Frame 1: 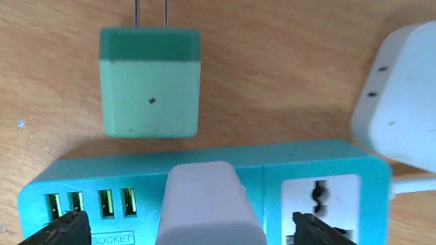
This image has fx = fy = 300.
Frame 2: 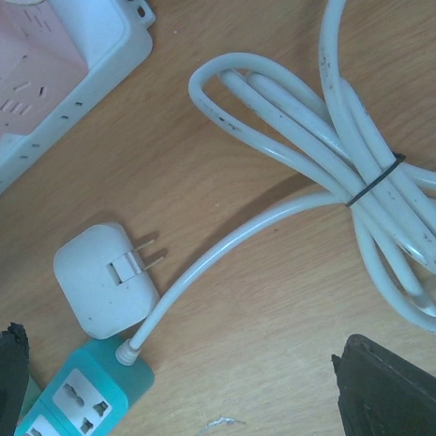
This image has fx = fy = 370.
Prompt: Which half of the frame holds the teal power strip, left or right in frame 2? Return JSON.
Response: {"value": "left"}

